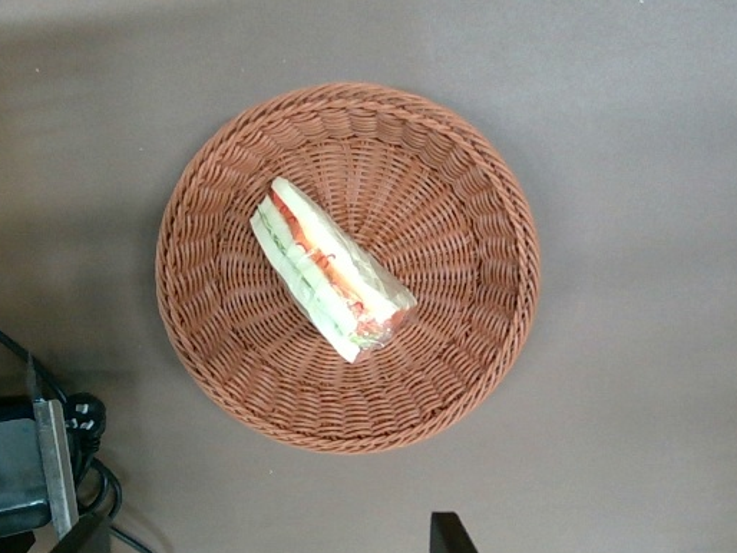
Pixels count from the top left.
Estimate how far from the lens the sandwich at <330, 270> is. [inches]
16 inches

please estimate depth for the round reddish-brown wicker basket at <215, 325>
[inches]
18 inches

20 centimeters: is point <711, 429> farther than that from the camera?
Yes

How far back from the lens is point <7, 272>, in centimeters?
47 centimeters

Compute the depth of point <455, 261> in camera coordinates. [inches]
18 inches

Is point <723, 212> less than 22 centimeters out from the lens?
No

